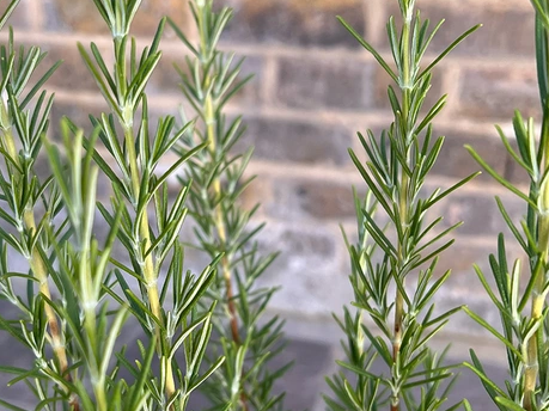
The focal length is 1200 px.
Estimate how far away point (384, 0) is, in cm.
127.2
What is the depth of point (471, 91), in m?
1.294
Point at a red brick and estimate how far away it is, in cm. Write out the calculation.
Location: (294, 18)
Endpoints: (233, 18), (364, 19)
Span in the image = √((364 - 233)² + (19 - 18)²) = 131 px
True span ≈ 14.3 cm
Distance = focal length · true span / span in the image = 1200 · 14.3 / 131 = 131.0 cm
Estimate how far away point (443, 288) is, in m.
1.421
